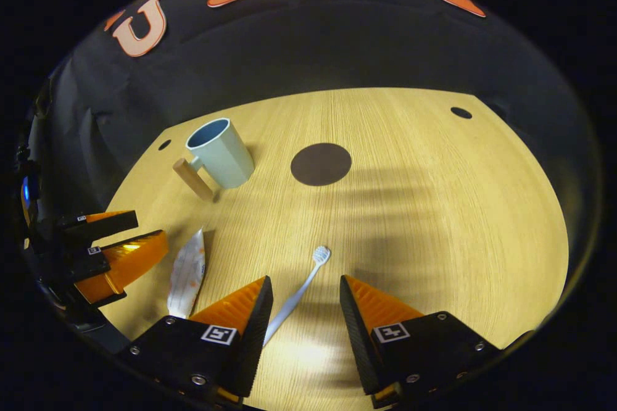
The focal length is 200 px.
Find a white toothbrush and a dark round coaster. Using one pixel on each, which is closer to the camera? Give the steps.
White toothbrush: at (295, 294), depth ≈ 18.3 cm
Dark round coaster: at (321, 164), depth ≈ 29.0 cm
Compare the depths: 18.3 < 29.0
Answer: white toothbrush
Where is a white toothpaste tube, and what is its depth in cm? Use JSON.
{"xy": [187, 272], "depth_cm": 19.6}
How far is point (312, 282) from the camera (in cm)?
18.8
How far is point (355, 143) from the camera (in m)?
0.304
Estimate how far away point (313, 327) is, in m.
0.156
